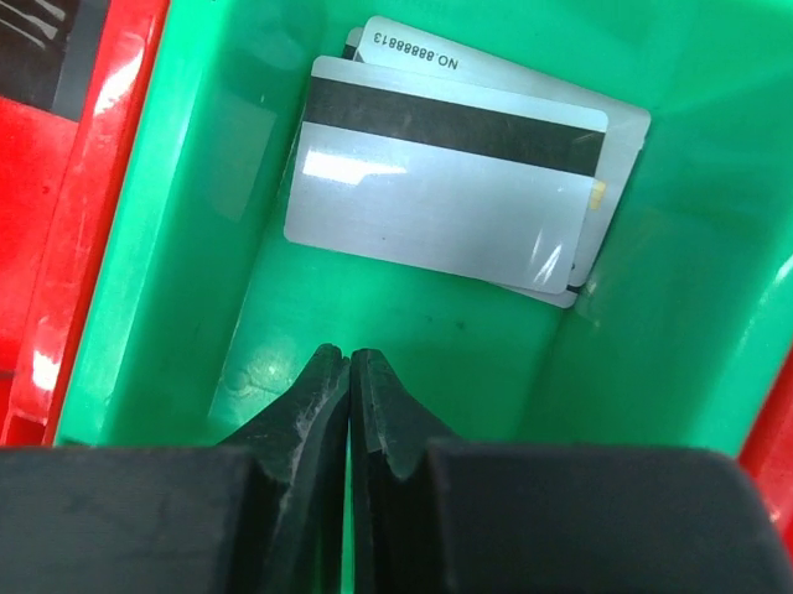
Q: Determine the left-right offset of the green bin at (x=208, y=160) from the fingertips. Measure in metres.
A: Maybe 0.027m to the left.
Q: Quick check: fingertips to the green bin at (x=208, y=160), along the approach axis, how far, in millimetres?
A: Roughly 7mm ahead of the tips.
